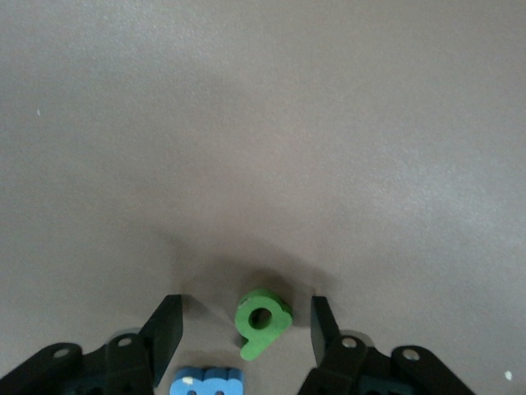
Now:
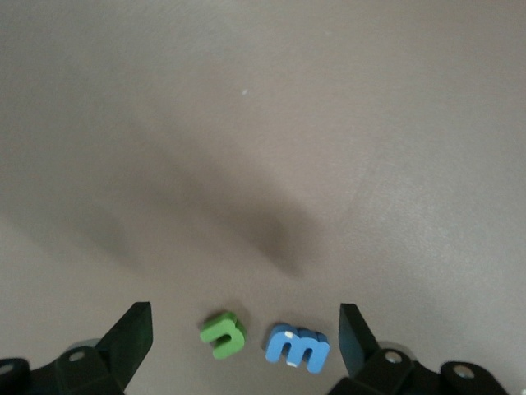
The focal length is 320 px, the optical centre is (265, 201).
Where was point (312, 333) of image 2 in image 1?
[221, 371]
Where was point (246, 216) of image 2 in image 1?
[93, 253]
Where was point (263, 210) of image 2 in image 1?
[110, 241]
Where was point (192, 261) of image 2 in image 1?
[54, 322]
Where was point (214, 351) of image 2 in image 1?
out of view
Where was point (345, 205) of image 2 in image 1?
[201, 208]
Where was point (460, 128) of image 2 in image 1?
[300, 78]
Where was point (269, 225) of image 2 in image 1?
[123, 256]
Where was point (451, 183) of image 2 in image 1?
[316, 146]
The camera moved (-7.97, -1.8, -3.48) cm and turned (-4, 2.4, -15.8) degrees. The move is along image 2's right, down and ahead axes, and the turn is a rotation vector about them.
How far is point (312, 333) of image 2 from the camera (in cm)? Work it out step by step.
Match in image 1: (221, 371)
Lens distortion: small
Without the rotation = (221, 371) rotated by (4, -2.4, 15.8) degrees = (168, 326)
Disparity in x = 168 - 312 = -144 px
Pixels from centre = 168 - 265 = -97 px
Depth = (focal length * move right - pixels from centre * move ahead) / disparity = (320 * (-7.97) - (-97) * (-3.48)) / (-144) = (-2550.4 - 337.56) / (-144) = -2887.96 / (-144) = 20.1 cm
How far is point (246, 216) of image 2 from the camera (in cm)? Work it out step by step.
Match in image 1: (93, 253)
Lens distortion: small
Without the rotation = (93, 253) rotated by (4, -2.4, 15.8) degrees = (71, 180)
Disparity in x = 71 - 246 = -175 px
Pixels from centre = 71 - 265 = -194 px
Depth = (focal length * move right - pixels from centre * move ahead) / disparity = (320 * (-7.97) - (-194) * (-3.48)) / (-175) = (-2550.4 - 675.12) / (-175) = -3225.52 / (-175) = 18.4 cm
